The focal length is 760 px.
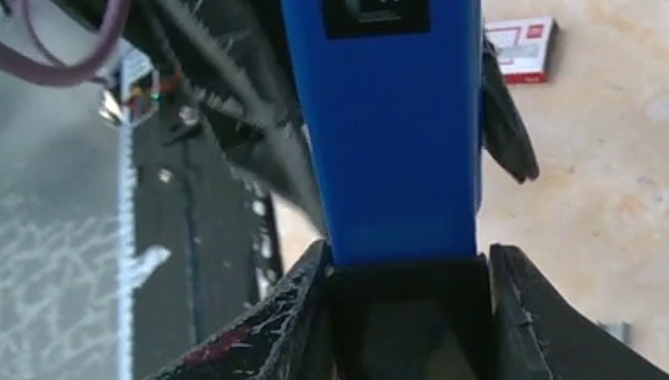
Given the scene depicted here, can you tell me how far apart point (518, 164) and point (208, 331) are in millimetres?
366

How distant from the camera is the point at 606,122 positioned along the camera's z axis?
15.46 inches

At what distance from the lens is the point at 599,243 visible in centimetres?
36.7

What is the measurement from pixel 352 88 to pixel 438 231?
29mm

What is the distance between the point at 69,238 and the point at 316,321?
0.564 m

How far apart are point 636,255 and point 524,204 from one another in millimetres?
71

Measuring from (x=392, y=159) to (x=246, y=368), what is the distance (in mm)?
44

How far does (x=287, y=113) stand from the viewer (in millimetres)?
171

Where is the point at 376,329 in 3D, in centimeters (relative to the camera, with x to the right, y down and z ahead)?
(0.7, 2.3, 12.9)

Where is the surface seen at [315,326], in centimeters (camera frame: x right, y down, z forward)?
(-0.2, 1.8, 10.2)

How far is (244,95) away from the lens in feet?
0.578

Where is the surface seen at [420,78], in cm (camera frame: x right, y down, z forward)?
(1.3, -1.6, 11.1)

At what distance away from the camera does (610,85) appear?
401 millimetres

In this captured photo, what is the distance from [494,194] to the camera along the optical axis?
41.7 cm

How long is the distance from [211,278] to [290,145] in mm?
360

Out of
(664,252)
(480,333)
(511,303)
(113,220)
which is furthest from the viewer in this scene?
(113,220)

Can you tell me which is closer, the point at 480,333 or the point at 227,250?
the point at 480,333

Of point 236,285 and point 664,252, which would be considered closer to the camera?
point 664,252

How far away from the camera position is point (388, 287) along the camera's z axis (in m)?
0.126

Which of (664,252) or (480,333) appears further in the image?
(664,252)

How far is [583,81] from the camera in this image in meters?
0.413

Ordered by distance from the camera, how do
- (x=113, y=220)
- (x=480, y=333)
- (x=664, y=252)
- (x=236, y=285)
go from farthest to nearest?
(x=113, y=220) → (x=236, y=285) → (x=664, y=252) → (x=480, y=333)

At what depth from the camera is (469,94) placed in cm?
11.3
